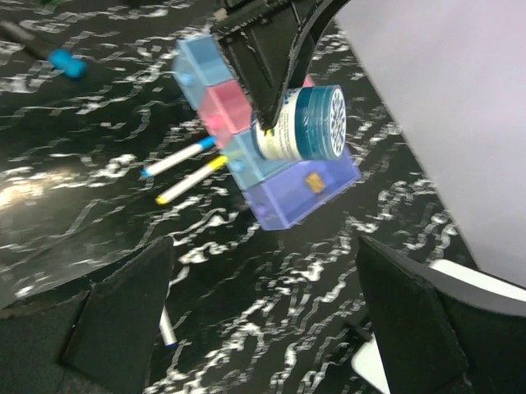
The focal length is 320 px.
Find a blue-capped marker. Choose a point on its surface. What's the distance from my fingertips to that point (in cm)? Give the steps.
Where the fingertips would meet: at (262, 242), depth: about 14.9 cm
Blue-capped marker: at (205, 144), depth: about 50.5 cm
Forward = object depth - fingertip depth = 50.5 - 14.9 = 35.6 cm
Right of the fingertips: about -9.3 cm
Down from the fingertips: about -10.8 cm
Total distance = sqrt(forward^2 + right^2 + down^2) = sqrt(35.6^2 + (-9.3)^2 + (-10.8)^2) = 38.3 cm
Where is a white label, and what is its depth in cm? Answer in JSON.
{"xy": [276, 143], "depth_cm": 26.6}
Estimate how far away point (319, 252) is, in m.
0.56
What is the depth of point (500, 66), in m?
0.49
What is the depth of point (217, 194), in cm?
50.5
